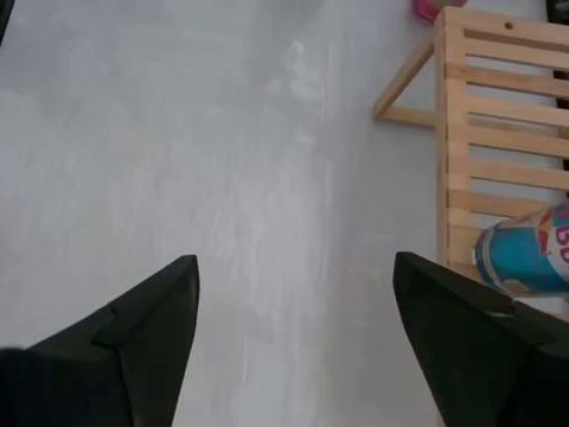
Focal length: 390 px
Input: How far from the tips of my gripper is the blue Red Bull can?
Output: 165 millimetres
